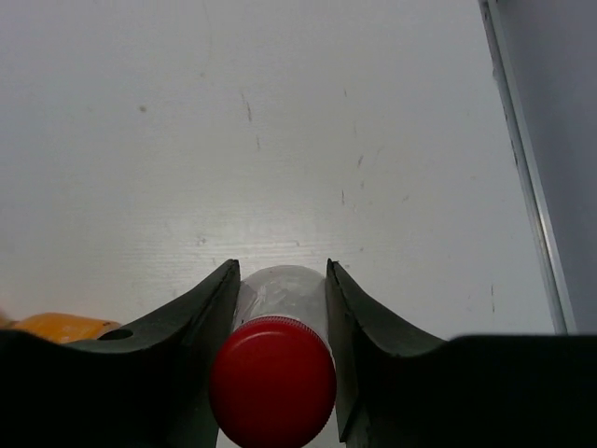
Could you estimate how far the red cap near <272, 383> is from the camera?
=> About 82 mm
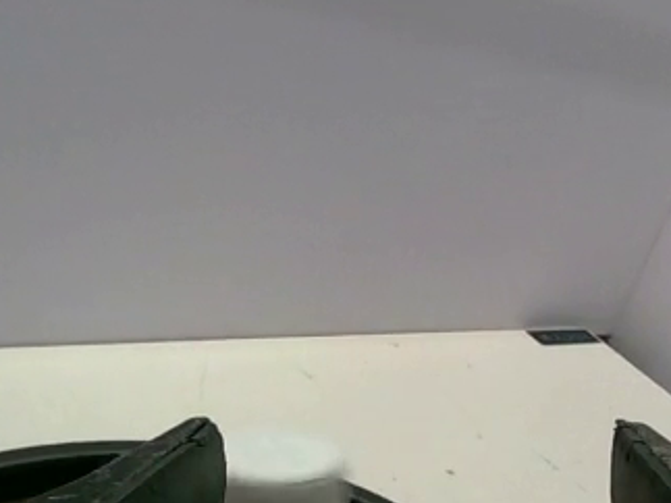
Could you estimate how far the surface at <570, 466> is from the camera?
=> About 722 mm
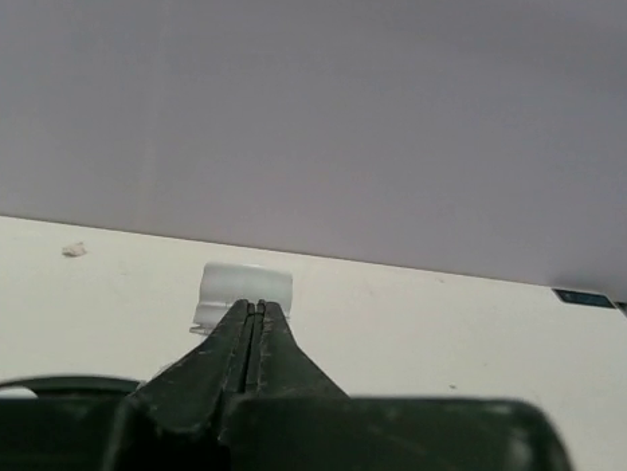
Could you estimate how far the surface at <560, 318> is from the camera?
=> About 799 mm
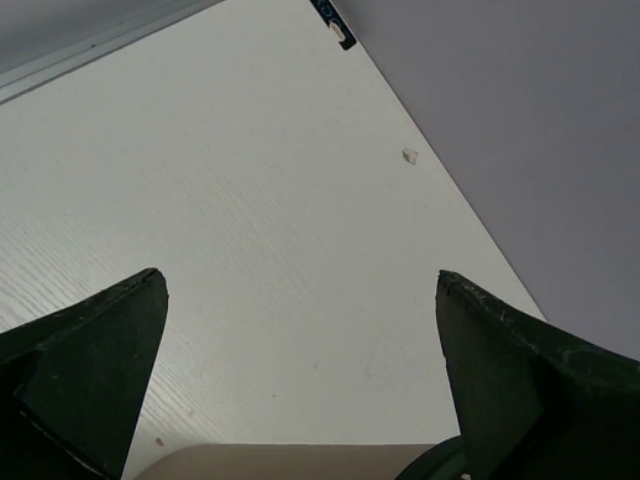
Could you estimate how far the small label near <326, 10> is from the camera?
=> About 591 mm
